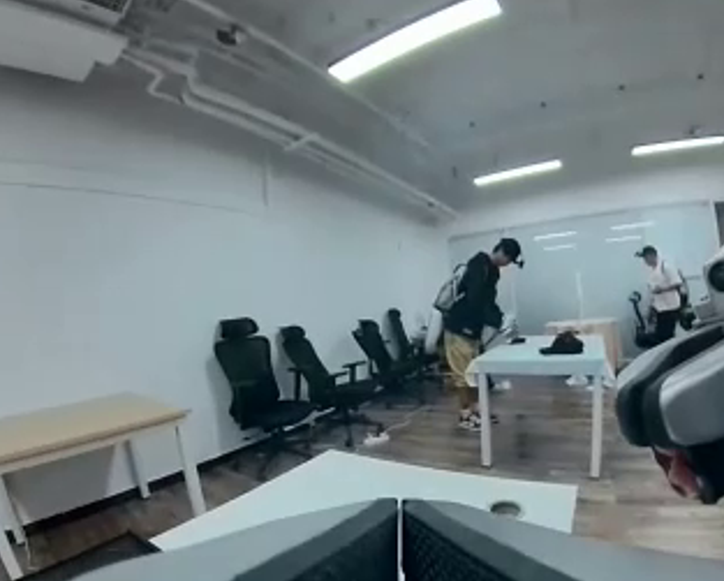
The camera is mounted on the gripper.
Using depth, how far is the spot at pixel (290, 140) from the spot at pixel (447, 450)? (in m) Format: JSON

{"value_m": 2.89}

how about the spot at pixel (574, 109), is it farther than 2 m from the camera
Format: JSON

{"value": true}

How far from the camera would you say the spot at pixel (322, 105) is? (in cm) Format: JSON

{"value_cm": 366}

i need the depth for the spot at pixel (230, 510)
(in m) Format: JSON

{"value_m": 0.56}

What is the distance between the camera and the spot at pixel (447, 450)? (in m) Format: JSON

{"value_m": 2.42}

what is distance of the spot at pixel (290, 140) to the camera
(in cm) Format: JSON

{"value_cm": 298}

